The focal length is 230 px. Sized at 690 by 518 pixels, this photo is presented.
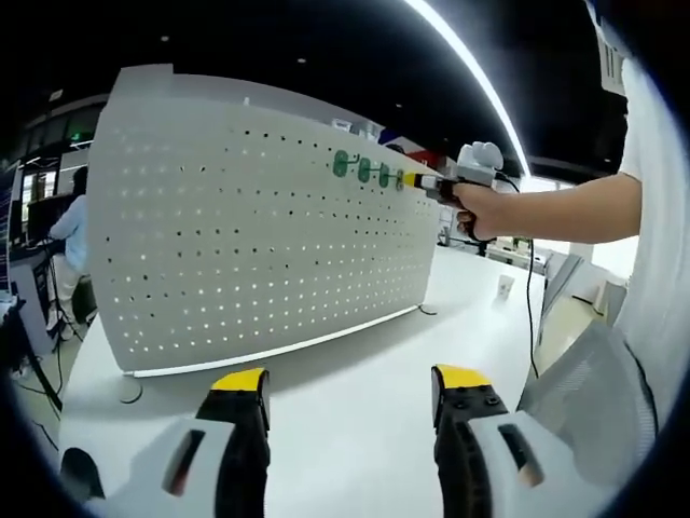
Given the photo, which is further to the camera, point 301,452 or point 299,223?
point 299,223

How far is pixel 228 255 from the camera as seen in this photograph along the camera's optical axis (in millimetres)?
266

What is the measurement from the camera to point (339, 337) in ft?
1.431

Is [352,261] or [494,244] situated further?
[494,244]

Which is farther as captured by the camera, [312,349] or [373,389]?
[312,349]

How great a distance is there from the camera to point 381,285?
485 mm

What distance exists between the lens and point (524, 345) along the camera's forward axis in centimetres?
42.3

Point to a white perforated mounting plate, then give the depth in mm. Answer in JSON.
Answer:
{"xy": [238, 239], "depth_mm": 271}

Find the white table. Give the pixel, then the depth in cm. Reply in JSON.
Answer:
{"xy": [356, 356], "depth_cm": 38.1}

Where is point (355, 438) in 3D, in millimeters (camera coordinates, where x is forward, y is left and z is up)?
(212, -8, -207)

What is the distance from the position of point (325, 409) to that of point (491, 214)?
36.2 centimetres

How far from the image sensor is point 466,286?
880 mm

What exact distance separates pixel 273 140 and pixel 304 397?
34.9 centimetres

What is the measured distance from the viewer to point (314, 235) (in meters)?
0.344

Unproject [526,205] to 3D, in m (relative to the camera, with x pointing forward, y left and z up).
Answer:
(0.244, -0.253, 0.083)

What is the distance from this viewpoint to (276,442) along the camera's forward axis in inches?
7.43

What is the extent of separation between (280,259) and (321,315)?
136 mm

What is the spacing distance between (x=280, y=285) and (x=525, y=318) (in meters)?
0.756

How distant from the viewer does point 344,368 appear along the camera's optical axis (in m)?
0.345

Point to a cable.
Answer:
(529, 292)
